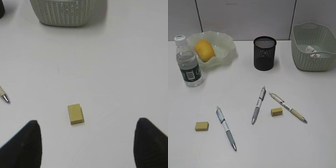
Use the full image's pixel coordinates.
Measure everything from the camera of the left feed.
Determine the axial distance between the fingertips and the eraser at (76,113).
22.8cm.
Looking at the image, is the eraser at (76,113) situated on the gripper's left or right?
Left.
